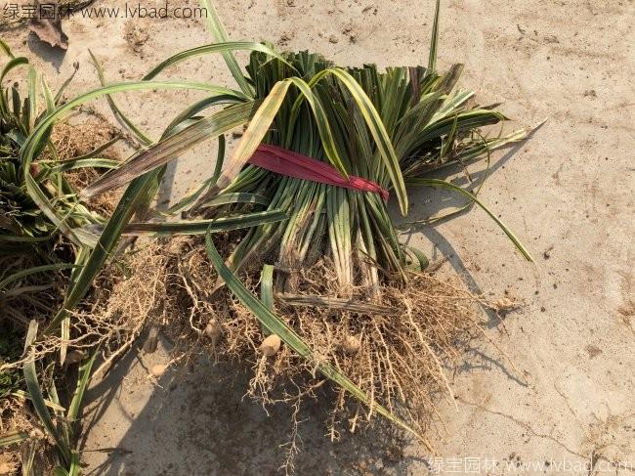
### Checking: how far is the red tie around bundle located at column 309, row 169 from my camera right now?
0.646 m

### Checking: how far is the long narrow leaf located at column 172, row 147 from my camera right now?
0.590 m

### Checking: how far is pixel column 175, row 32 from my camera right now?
0.854 m

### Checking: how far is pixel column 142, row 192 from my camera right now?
0.597 m

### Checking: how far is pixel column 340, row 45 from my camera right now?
0.818 m

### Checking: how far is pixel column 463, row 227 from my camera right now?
0.761 m

